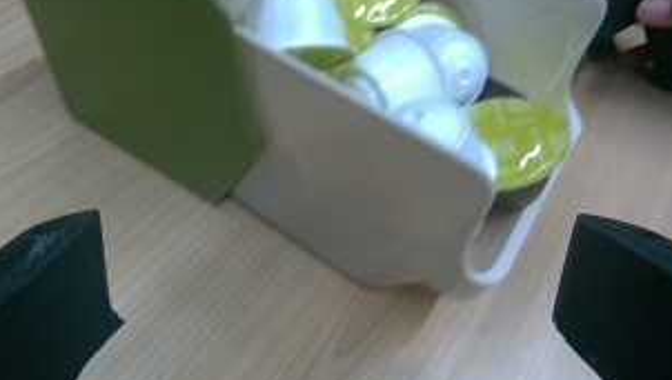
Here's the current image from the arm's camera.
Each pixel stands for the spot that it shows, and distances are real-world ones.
pixel [99, 41]–pixel [325, 67] distance - 4.3 inches
camera range to pixel [216, 3] - 6.6 inches
measured depth of pixel [283, 347] - 8.8 inches
distance camera to pixel [325, 67] - 8.2 inches
pixel [377, 23] distance from viewpoint - 9.7 inches
pixel [283, 347] to pixel [317, 207] straight line - 2.7 inches
pixel [54, 63] distance from viewpoint - 10.1 inches
pixel [99, 41] camera depth - 8.6 inches
